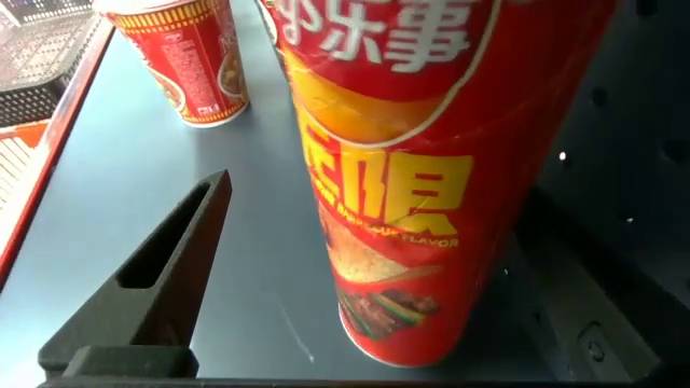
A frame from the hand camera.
- estimated depth of the can at pixel (399, 183) (mm): 71
- estimated depth of the spot at pixel (502, 291) (mm): 181
- estimated depth of the spot at pixel (447, 372) (mm): 162
- estimated depth of the spot at pixel (450, 192) (mm): 71
- estimated depth of the spot at pixel (440, 330) (mm): 128
- estimated depth of the spot at pixel (27, 37) (mm): 793
- the spot at pixel (450, 192) to the can at pixel (399, 183) straight line (mm): 10
- nearer the camera, the spot at pixel (67, 199) or the spot at pixel (76, 289): spot at pixel (76, 289)
